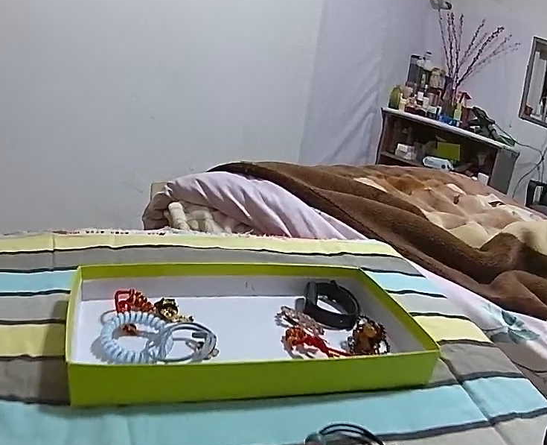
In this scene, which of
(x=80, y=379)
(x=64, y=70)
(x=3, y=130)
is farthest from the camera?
(x=64, y=70)

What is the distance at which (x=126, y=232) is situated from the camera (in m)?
0.542

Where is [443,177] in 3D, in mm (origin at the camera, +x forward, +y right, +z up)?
(1576, 609, 191)

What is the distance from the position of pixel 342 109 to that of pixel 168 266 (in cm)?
203.6

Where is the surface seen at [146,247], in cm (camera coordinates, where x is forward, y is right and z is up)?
(50.5, -14.3, -2.6)

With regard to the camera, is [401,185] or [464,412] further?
[401,185]

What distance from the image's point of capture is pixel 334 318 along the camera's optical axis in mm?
397

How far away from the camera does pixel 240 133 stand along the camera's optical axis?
183.7 cm

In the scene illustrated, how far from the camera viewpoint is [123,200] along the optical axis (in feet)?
4.991

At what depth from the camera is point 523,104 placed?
7.934ft

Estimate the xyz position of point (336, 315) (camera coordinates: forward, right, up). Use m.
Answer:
(0.396, 0.056, -0.080)

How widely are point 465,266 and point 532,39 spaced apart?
2.308 m

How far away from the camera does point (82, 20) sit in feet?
3.988

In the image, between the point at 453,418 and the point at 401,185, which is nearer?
the point at 453,418

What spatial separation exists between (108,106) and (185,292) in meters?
1.148

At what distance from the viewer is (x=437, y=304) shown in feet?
1.614

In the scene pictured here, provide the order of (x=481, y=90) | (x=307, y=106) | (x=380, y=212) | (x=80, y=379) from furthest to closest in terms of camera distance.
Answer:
(x=481, y=90) > (x=307, y=106) > (x=380, y=212) > (x=80, y=379)

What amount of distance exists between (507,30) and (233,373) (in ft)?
9.532

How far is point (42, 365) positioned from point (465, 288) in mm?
602

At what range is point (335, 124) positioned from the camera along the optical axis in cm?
228.4

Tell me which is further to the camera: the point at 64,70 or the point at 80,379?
the point at 64,70

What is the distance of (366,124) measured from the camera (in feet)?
8.218

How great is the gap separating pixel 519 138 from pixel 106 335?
2750 mm
